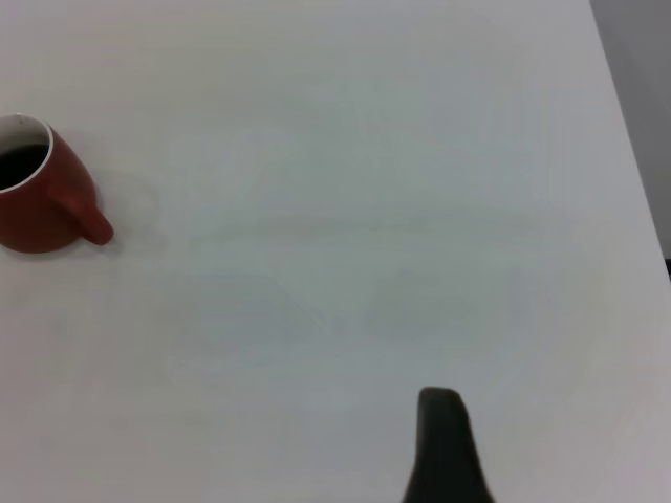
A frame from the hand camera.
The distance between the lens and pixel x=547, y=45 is 66 centimetres.
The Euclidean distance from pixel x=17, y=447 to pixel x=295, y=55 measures 44 centimetres.
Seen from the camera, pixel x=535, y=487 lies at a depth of 45 centimetres.
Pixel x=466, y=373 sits 49 centimetres from the camera.
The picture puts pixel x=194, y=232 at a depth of 55 centimetres.
